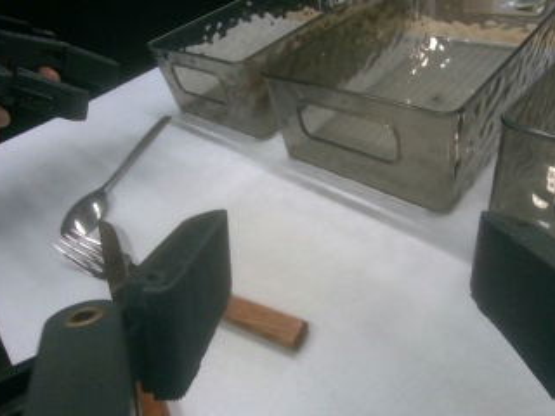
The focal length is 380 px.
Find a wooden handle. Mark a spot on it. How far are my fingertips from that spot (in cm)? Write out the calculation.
Where the fingertips would meet: pixel (346, 230), depth ≈ 11.2 cm
Wooden handle: pixel (267, 323), depth ≈ 20.3 cm
Ahead = object depth - fingertip depth = 20.3 - 11.2 = 9.1 cm
Right of the fingertips ≈ -3.5 cm
Down from the fingertips ≈ 5.6 cm
Total distance = √(ahead² + right² + down²) = √(9.1² + (-3.5)² + 5.6²) = 11.2 cm
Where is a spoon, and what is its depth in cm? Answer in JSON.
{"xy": [85, 212], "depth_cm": 32.1}
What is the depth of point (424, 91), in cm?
36.0
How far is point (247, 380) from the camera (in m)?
0.192
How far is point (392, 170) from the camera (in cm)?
24.7
